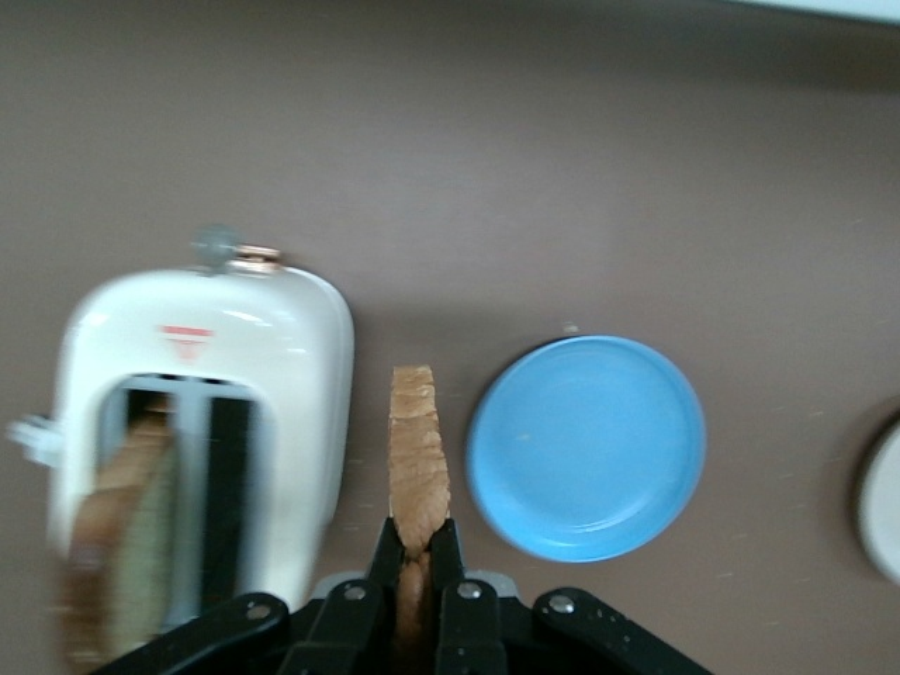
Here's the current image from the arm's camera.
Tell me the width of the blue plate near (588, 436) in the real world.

20cm

